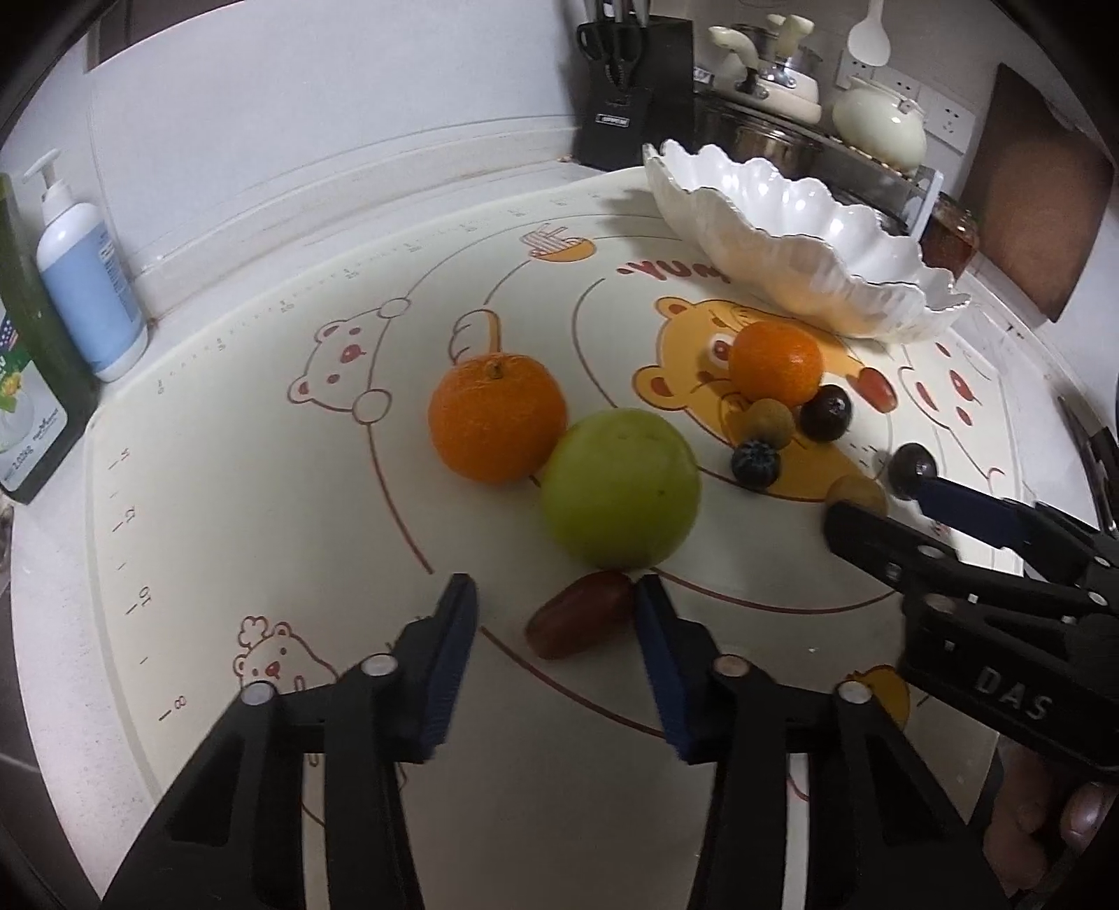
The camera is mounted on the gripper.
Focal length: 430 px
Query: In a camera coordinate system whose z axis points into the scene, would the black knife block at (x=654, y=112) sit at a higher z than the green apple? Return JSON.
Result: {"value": "yes"}
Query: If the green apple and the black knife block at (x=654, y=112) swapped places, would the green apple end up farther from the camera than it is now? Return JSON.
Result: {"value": "yes"}
